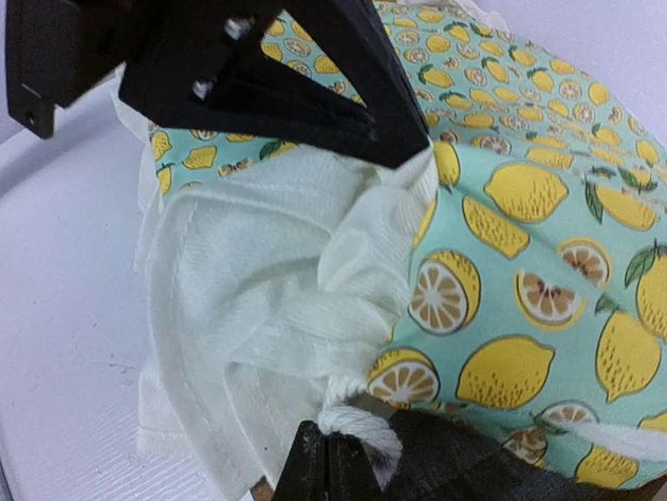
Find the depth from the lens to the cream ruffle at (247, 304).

98 millimeters

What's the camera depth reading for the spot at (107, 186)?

327 millimeters

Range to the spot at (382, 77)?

82 millimeters

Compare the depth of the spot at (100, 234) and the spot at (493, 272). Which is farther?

The spot at (100, 234)

